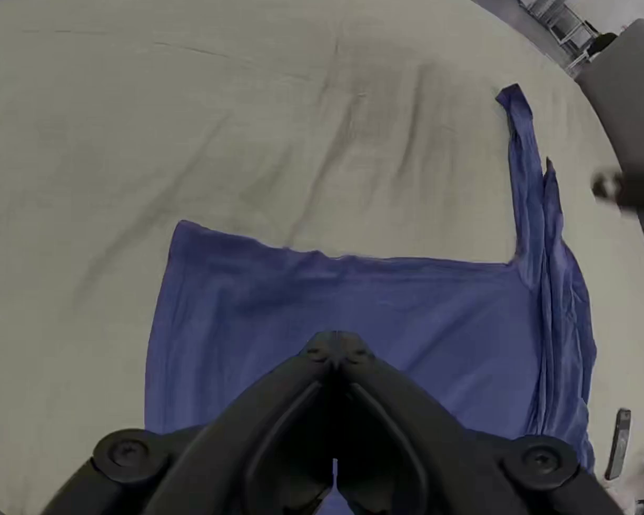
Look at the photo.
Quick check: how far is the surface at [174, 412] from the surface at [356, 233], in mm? 223 mm.
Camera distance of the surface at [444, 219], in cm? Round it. 32 cm.
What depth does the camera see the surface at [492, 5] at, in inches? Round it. 107 in.
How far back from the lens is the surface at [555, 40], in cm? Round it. 364 cm.
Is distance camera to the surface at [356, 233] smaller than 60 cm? Yes.
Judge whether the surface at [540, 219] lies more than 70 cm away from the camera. No.
